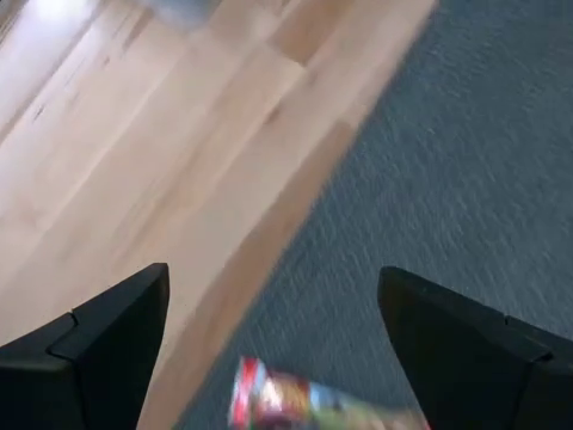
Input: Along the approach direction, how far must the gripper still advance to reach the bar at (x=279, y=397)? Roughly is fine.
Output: 10 centimetres.
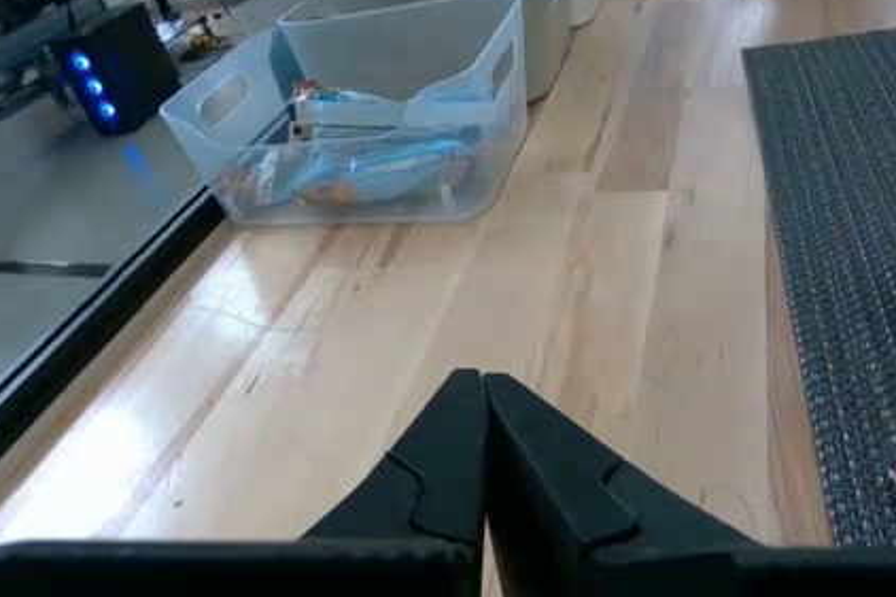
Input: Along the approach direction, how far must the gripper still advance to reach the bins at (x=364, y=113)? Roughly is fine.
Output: 28 centimetres.
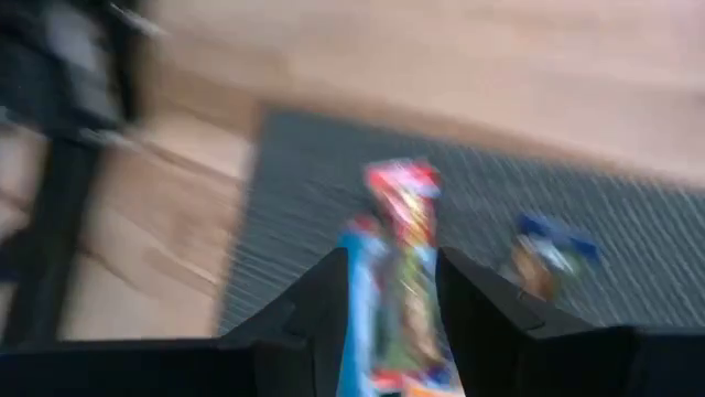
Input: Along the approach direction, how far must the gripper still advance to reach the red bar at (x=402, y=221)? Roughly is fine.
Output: 11 centimetres.
